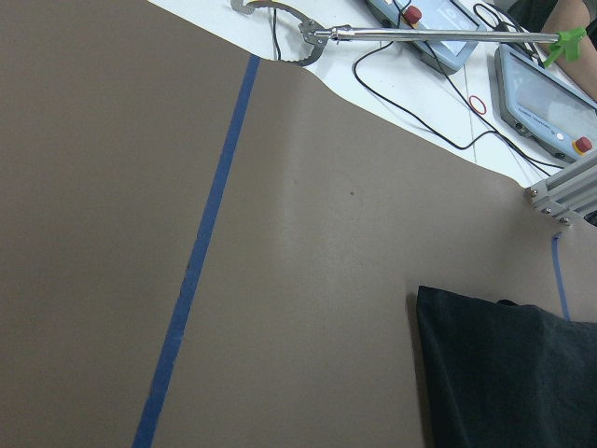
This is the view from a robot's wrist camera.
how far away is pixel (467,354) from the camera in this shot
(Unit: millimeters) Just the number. 374
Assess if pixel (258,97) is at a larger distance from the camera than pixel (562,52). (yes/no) no
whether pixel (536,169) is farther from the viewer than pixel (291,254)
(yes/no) yes
